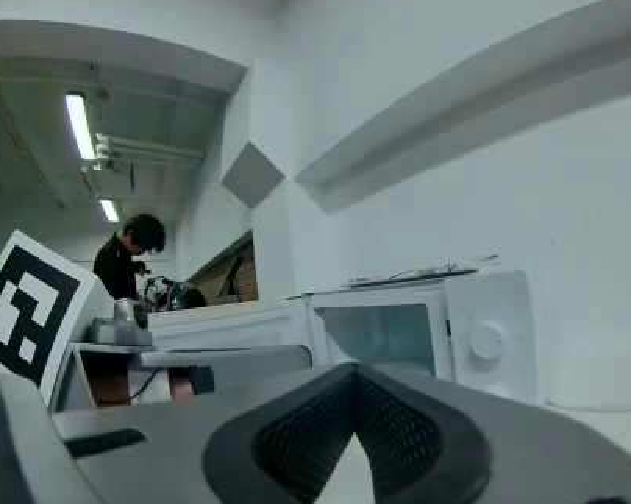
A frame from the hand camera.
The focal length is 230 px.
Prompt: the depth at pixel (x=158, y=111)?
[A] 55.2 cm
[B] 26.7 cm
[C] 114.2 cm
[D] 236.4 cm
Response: D

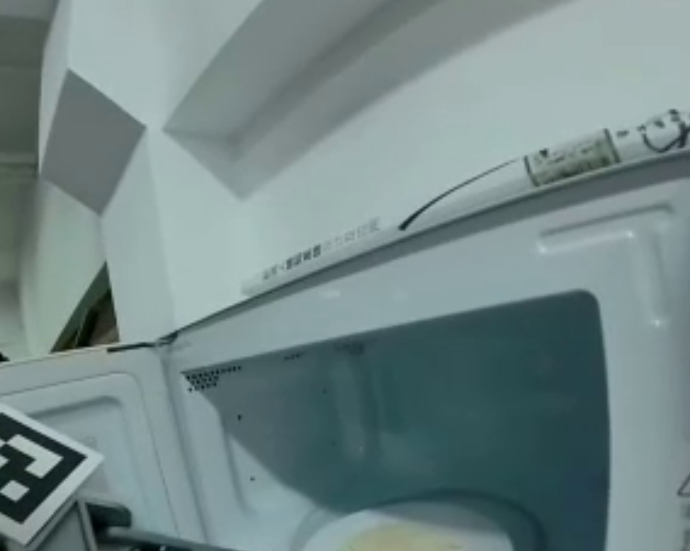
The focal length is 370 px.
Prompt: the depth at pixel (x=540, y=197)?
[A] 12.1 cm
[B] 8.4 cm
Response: A

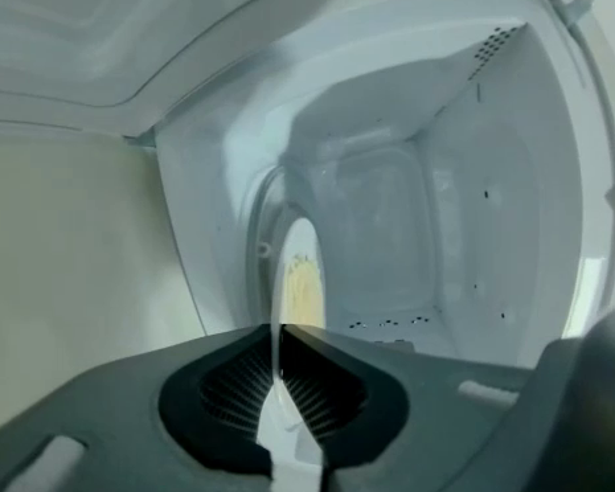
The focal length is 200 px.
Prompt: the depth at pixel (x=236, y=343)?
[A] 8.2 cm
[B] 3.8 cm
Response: A

